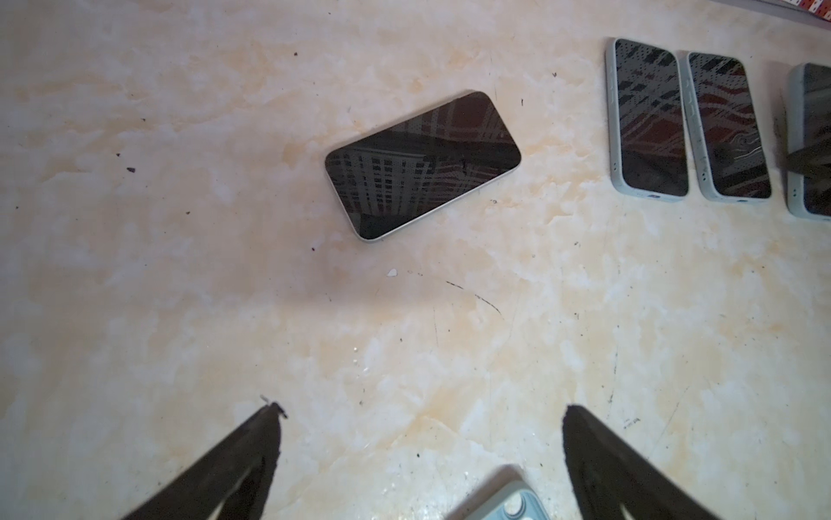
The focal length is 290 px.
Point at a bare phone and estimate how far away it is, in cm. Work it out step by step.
Pixel: (422, 164)
Edge pixels: (341, 201), (504, 124)
Size in pixels = sqrt((504 - 341)^2 + (201 - 124)^2) = 180 px
Physical size: about 14.4 cm
Distance = focal length * physical size / size in pixels = 290 * 14.4 / 180 = 23.2 cm
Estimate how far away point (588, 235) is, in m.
0.25
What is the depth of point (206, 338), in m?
0.18
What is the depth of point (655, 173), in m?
0.26
